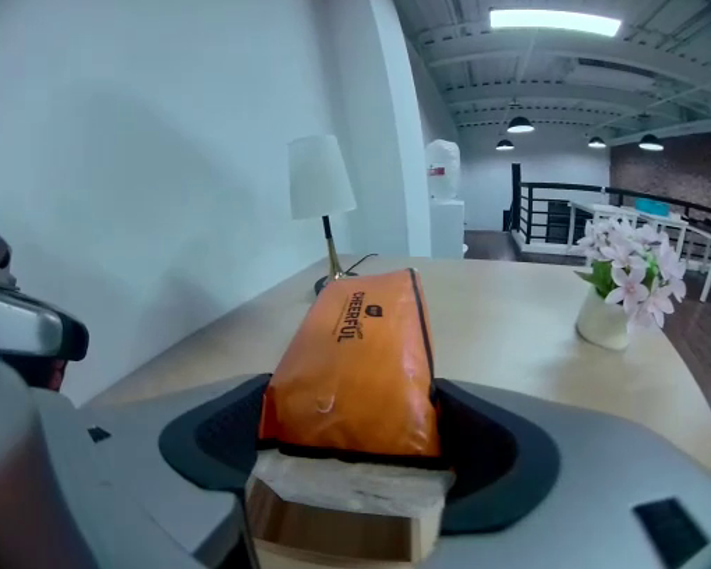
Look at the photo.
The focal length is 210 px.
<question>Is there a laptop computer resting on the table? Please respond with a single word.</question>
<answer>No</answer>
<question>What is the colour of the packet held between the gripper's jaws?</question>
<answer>The packet is orange.</answer>
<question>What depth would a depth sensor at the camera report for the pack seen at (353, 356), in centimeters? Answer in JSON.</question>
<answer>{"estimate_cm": 10.4}</answer>
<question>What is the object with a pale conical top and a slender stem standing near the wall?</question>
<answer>It is a table lamp.</answer>
